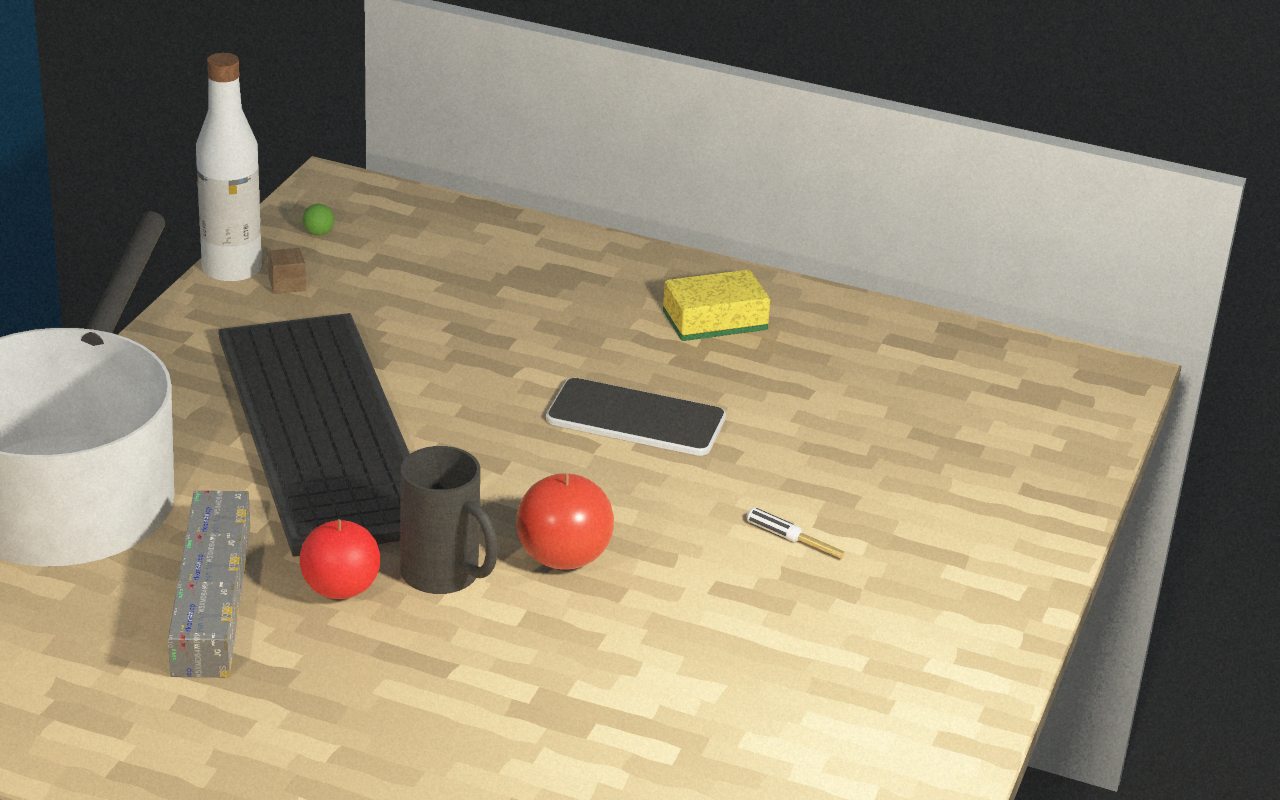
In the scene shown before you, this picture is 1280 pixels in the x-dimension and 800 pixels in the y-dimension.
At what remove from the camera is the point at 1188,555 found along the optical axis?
11.206 ft

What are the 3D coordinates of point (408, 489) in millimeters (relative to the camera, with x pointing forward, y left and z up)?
(2106, 192, -74)

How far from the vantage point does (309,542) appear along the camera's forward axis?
83.34 inches

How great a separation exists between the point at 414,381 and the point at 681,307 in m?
0.274

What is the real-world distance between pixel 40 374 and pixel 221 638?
1.254 ft

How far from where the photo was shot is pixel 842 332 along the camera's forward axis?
253.4 cm

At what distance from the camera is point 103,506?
2.140 metres

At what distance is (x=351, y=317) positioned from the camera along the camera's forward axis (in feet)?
8.153

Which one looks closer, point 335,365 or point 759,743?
point 759,743

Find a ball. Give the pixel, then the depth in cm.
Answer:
(318, 219), 261.8 cm

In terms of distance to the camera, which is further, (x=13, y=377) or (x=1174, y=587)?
(x=1174, y=587)

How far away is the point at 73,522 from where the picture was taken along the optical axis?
2.135 metres

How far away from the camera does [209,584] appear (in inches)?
82.03

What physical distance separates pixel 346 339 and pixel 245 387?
0.121 m

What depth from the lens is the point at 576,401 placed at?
2392 millimetres

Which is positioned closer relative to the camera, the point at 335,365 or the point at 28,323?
the point at 335,365

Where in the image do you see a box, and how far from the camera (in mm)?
[209, 585], 2082 mm

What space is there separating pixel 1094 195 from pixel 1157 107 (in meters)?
1.973

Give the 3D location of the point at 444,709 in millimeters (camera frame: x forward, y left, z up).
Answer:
(2030, 156, -247)
